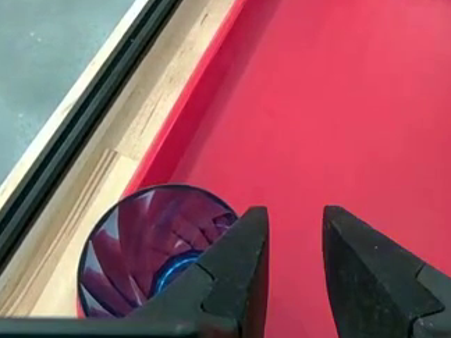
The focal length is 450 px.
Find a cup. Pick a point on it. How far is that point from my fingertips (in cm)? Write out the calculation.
Where the fingertips would meet: pixel (301, 229), depth ≈ 11.0 cm
Cup: pixel (152, 249), depth ≈ 25.8 cm
Ahead = object depth - fingertip depth = 25.8 - 11.0 = 14.8 cm
Right of the fingertips ≈ -7.2 cm
Down from the fingertips ≈ 3.8 cm
Distance = √(ahead² + right² + down²) = √(14.8² + (-7.2)² + 3.8²) = 16.9 cm
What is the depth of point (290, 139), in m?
0.388
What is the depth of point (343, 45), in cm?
43.3
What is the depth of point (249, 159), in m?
0.380
